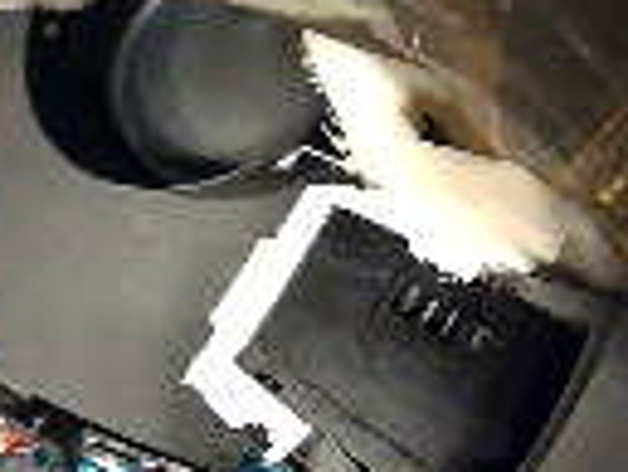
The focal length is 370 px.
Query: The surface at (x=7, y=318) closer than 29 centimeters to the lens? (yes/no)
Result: No.
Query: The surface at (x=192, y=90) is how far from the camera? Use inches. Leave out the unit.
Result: 13.9
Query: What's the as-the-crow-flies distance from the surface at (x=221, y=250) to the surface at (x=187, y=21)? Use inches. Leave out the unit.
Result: 9.6
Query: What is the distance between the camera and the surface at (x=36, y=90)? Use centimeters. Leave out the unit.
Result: 22.9
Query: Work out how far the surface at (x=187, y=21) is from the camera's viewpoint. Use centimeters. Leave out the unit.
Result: 35.1
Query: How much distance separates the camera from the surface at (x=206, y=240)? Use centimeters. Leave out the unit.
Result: 36.1
